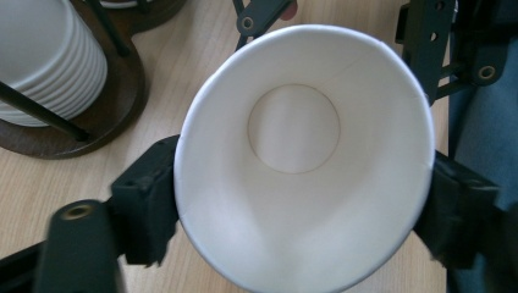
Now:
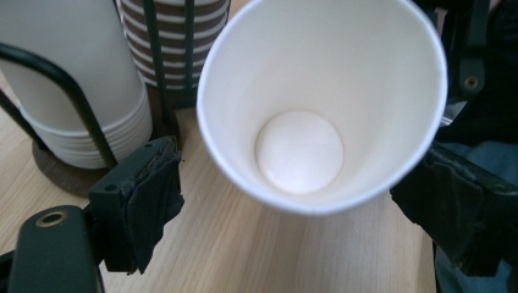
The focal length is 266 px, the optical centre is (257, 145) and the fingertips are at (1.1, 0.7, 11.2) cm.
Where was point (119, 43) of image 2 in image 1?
out of view
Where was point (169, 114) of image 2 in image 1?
[124, 45]
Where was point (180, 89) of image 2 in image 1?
[129, 6]
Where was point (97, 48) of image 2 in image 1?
out of view
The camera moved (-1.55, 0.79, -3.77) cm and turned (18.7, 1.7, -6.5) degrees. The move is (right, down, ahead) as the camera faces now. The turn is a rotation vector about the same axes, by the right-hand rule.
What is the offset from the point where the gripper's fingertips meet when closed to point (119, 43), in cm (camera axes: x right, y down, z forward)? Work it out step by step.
In image 1: out of view, so can't triangulate
Depth ≈ 14.8 cm
Right of the camera ≈ -7.8 cm
Down from the camera ≈ -5.8 cm
From the fingertips = (right, down, depth) - fingertips = (-7.8, -5.8, 14.8) - (1.1, 0.7, 11.2) = (-8.9, -6.5, 3.6) cm
If I closed now, would that point be between the fingertips? no
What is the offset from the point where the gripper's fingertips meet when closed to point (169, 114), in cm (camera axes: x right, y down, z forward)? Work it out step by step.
In image 1: (124, 45)
Lens distortion: small
Corrected for the turn = (124, 45) rotated by (-18.7, -1.7, 6.5) degrees = (131, 122)
Shift in x = 131 - 169 = -38 px
Pixels from centre = 131 - 257 = -126 px
Depth = (focal length × move right - pixels from centre × move ahead) / shift = (266 × (-1.55) - (-126) × (-3.77)) / (-38) = (-412.3 - 475.02) / (-38) = -887.32 / (-38) = 23.4 cm
Right of the camera = (x - centre x) × depth / focal length = (169 - 257) × 23.4 / 266 = -7.7 cm
Down from the camera = (y - centre y) × depth / focal length = (114 - 145) × 23.4 / 266 = -2.7 cm
From the fingertips = (right, down, depth) - fingertips = (-7.7, -2.7, 23.4) - (1.1, 0.7, 11.2) = (-8.8, -3.4, 12.2) cm
If I closed now, would that point be between the fingertips? no
